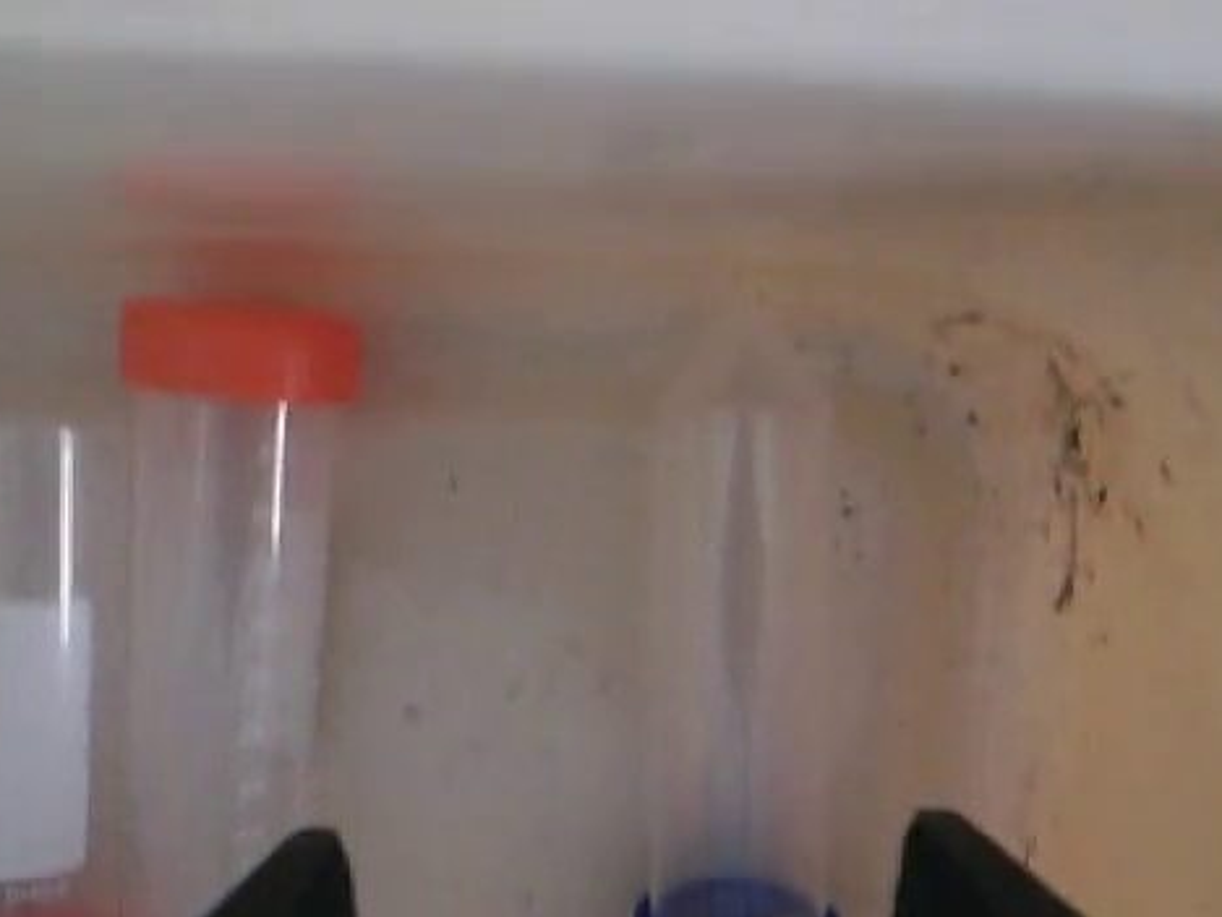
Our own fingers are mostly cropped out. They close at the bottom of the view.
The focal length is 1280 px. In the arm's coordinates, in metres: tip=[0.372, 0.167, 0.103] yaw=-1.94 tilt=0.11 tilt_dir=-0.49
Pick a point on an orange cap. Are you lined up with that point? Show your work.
Orange cap: pixel (194, 346)
Where the gripper would land: (603, 618)
Offset right in the image: about -0.062 m
Offset up in the image: about 0.044 m
Image right, in the arm's axes = (cos(yaw), sin(yaw)) = (cos(-1.94), sin(-1.94)) = (-0.361, -0.933)
Image up, in the arm's axes = (-sin(yaw), cos(yaw)) = (0.933, -0.361)
Move = offset right * image right + offset up * image up = -0.062 * (-0.361, -0.933) + 0.044 * (0.933, -0.361) = (0.063, 0.042) m
Goal = tip + move = (0.372, 0.167) + (0.063, 0.042) = (0.435, 0.209) m
Distance to move = sqrt(0.063^2 + 0.042^2) = 0.076 m
Lined up (within 0.02 m)? 0.076 >= 0.02, so no
